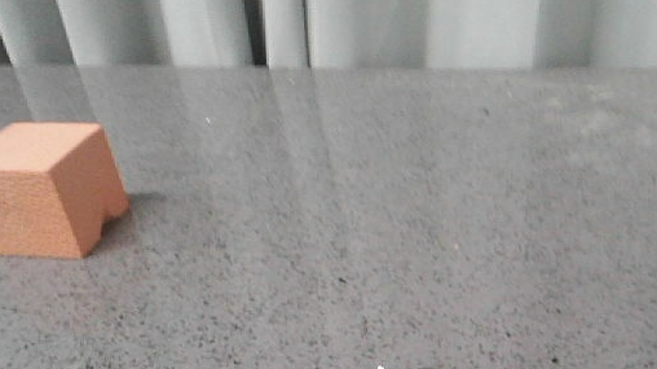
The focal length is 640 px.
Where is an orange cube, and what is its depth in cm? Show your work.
Pixel: (61, 190)
Edges: (62, 123), (62, 257)
Span in the image = 257 - 123 = 134 px
Physical span ~ 8.3 cm
Distance = focal length * physical span / span in the image = 640 * 8.3 / 134 = 39.6 cm
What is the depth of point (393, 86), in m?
0.617
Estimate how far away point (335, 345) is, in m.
0.317
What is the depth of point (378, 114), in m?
0.562
